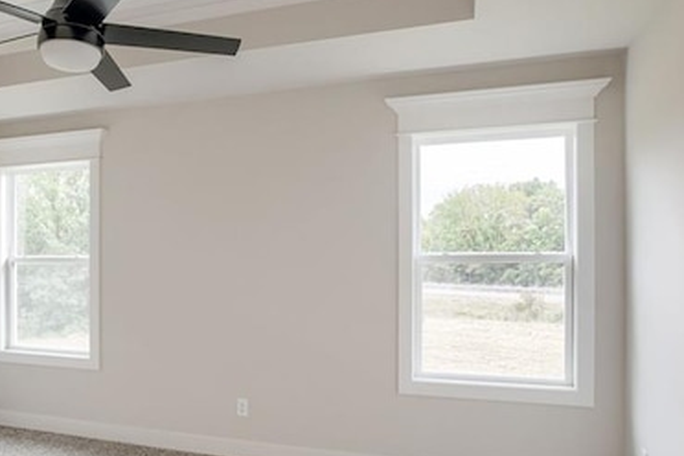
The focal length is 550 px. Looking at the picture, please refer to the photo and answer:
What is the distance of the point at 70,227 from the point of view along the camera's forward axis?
396 cm

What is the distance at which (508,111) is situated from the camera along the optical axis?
130 inches

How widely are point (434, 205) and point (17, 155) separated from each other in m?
3.13

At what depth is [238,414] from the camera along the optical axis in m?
3.49

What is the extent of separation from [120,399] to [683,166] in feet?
11.4

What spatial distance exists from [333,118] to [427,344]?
149 centimetres

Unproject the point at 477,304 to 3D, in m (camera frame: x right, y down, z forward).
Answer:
(0.76, 0.46, 3.36)

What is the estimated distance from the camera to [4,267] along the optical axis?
13.2ft

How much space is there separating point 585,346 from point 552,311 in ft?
0.81

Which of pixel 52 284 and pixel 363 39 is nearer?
pixel 363 39

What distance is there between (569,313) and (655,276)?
0.62m

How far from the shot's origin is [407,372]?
10.8ft

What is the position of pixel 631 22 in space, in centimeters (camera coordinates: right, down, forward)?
(129, -93, 285)

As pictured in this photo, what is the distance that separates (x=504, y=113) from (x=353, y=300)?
136 centimetres

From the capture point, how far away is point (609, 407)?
3.14 metres

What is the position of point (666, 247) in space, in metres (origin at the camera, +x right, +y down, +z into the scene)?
(1.34, 0.09, 2.58)

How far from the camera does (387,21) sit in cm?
274

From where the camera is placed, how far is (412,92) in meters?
3.39

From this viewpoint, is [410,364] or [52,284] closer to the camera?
[410,364]

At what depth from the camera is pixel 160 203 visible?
12.1 ft

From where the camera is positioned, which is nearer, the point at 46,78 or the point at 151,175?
the point at 46,78
